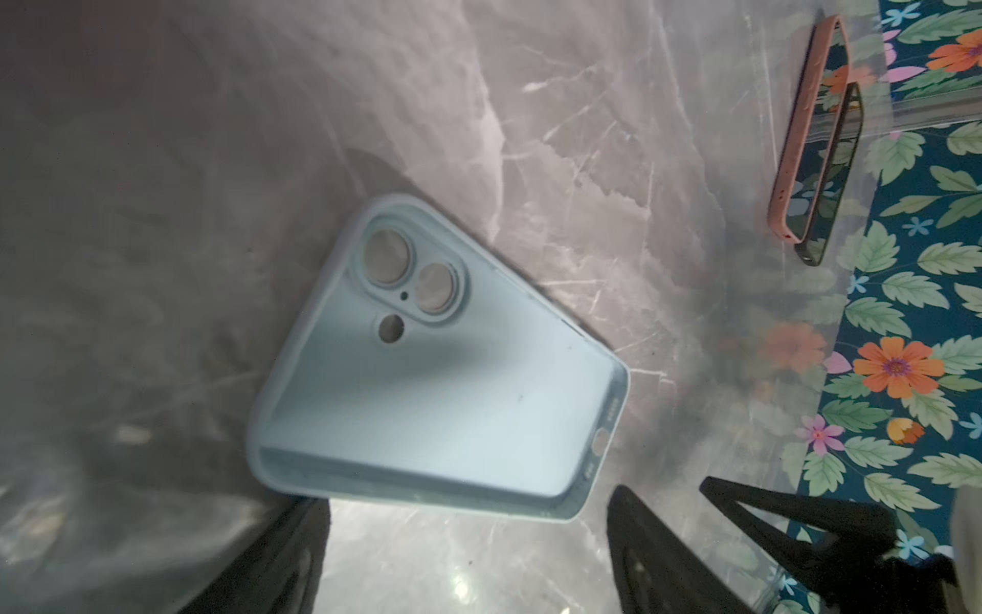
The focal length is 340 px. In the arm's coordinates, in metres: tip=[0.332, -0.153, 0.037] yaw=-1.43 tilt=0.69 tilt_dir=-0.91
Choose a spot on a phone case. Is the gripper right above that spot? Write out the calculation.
Phone case: pixel (468, 414)
Where the gripper would land: (423, 463)
Gap right in the picture ≈ 0.018 m
Gap up in the picture ≈ 0.012 m
Picture right, in the arm's axes = (cos(yaw), sin(yaw)) = (cos(-1.43), sin(-1.43)) = (0.140, -0.990)
Picture up, in the arm's axes = (-sin(yaw), cos(yaw)) = (0.990, 0.140)
Move = gap right × picture right + gap up × picture up = 0.018 × (0.140, -0.990) + 0.012 × (0.990, 0.140) = (0.014, -0.016) m
Target = tip + move = (0.332, -0.153) + (0.014, -0.016) = (0.346, -0.169) m
Length of the move = √(0.014² + (-0.016)²) = 0.021 m
Lined up (within 0.02 m)? 0.021 ≥ 0.02, so no
